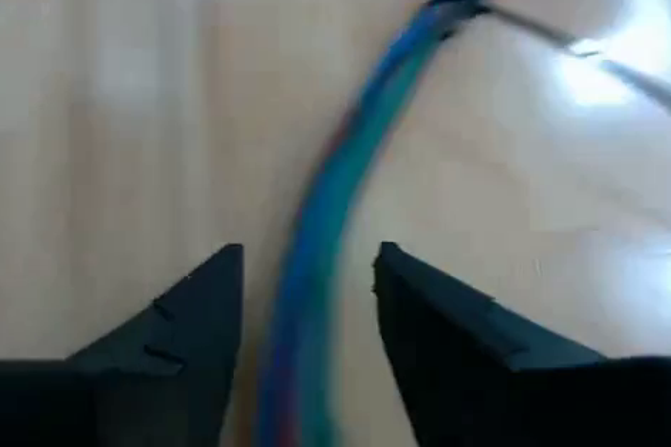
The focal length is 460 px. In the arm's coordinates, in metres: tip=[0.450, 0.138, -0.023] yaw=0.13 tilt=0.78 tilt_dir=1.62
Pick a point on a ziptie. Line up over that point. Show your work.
Ziptie: pixel (621, 70)
Spot straight below the gripper: (320, 275)
Error right in the image ≈ 0.110 m
Error up in the image ≈ 0.076 m
Image right, in the arm's axes = (cos(yaw), sin(yaw)) = (cos(0.13), sin(0.13)) = (0.992, 0.130)
Image up, in the arm's axes = (-sin(yaw), cos(yaw)) = (-0.130, 0.992)
Move = error right * image right + error up * image up = 0.110 * (0.992, 0.130) + 0.076 * (-0.130, 0.992) = (0.099, 0.090) m
Target = tip + move = (0.450, 0.138) + (0.099, 0.090) = (0.549, 0.228) m
Length of the move = sqrt(0.099^2 + 0.090^2) = 0.134 m
Lined up before the move (within 0.02 m)? 0.134 >= 0.02, so no
